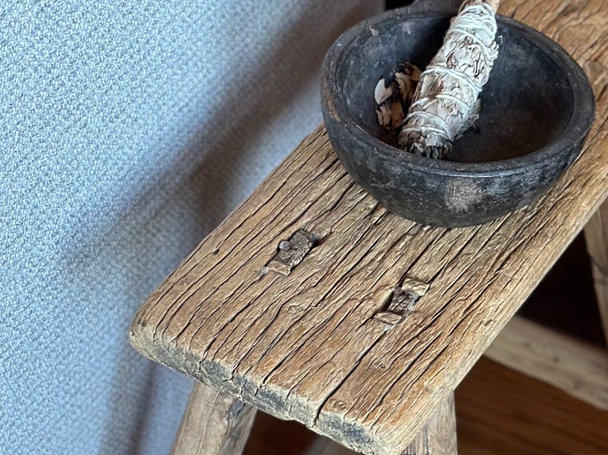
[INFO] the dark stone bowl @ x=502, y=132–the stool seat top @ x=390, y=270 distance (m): 0.144
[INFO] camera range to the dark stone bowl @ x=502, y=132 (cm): 148.6
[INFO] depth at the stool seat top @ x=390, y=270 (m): 1.412
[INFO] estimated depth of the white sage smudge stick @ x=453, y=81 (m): 1.420
